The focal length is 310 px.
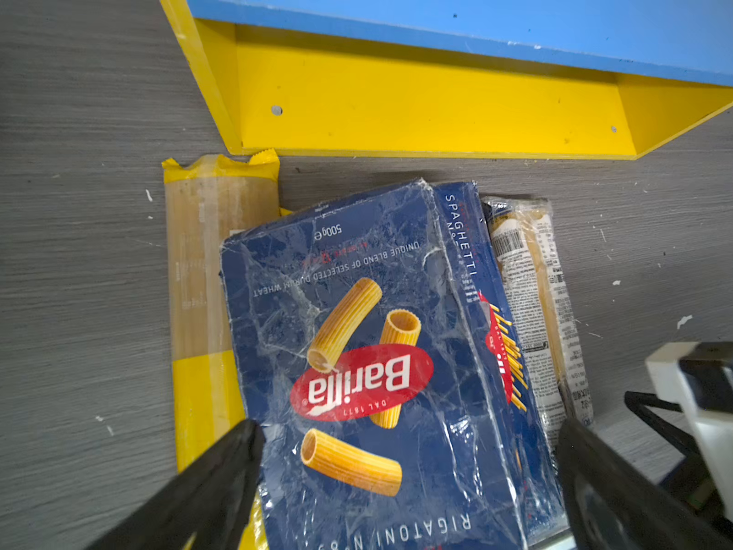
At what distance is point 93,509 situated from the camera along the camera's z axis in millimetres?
240

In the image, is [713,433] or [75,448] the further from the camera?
[75,448]

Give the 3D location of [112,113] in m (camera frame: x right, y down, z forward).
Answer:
(-0.211, -0.128, 0.284)

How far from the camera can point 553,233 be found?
338mm

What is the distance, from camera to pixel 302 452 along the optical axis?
0.189 meters

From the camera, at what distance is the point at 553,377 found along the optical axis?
27.6 cm

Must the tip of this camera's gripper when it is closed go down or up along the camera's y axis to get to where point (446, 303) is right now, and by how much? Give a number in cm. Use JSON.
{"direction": "up", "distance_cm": 3.2}

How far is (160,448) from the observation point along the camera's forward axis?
250 millimetres

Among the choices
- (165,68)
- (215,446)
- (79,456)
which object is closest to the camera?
(215,446)

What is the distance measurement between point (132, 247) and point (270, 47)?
209mm

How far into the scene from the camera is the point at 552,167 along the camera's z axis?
35.3 centimetres

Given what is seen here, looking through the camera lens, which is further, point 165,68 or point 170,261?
point 165,68

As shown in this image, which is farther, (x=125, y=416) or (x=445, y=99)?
(x=445, y=99)

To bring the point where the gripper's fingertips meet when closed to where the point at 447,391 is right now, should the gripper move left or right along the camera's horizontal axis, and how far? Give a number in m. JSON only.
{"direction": "right", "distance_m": 0.035}

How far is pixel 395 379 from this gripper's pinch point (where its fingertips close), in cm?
8.3

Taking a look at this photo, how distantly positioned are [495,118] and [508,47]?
0.159 metres

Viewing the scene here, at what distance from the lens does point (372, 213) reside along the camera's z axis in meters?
0.189

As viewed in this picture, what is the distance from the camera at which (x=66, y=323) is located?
255 mm

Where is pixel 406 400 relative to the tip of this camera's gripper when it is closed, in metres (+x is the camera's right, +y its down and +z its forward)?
(0.012, 0.019, 0.080)

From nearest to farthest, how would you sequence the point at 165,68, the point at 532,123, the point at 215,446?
1. the point at 215,446
2. the point at 165,68
3. the point at 532,123

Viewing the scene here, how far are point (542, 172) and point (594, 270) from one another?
0.128m

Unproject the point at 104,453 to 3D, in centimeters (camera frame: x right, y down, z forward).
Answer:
(-18.0, 11.6, 24.6)

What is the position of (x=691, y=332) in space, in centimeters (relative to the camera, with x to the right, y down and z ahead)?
(41.9, 7.0, 34.7)

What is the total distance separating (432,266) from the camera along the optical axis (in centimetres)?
17.9

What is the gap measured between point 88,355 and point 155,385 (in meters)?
0.049

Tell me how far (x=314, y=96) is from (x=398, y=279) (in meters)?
0.216

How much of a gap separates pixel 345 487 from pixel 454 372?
0.087m
